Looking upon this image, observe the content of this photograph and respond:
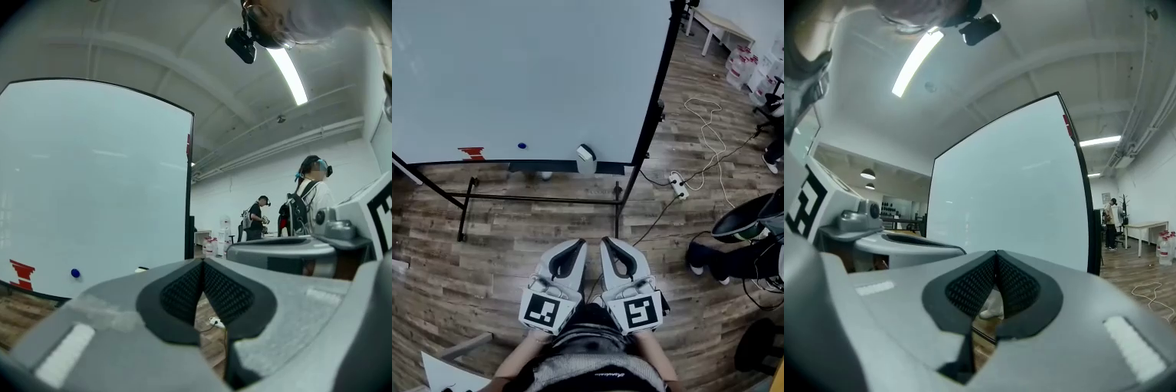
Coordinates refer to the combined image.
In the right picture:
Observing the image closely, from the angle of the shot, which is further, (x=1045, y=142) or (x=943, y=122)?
(x=943, y=122)

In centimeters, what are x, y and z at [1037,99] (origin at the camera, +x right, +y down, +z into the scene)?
(29.8, -53.7, 47.9)

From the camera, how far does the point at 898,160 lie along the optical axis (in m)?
2.738

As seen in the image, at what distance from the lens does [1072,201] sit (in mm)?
327

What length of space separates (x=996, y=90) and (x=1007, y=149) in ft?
7.358

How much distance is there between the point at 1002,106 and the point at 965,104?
0.791 m

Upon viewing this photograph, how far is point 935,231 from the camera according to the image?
0.985 meters

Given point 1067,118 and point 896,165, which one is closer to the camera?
point 1067,118

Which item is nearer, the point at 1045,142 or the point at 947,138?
the point at 1045,142

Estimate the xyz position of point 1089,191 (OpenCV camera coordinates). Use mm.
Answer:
(363, -16, 285)

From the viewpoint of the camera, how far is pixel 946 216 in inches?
34.79

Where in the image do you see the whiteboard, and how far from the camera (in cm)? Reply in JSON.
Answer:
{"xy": [1012, 191], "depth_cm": 52.2}

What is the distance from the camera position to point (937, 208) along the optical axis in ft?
3.294

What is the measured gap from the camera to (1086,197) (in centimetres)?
29.2

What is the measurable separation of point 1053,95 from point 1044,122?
0.198 m

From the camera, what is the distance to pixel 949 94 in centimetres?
186.2

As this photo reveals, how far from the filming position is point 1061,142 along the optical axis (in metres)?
0.375

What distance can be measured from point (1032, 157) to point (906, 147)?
3.528 m
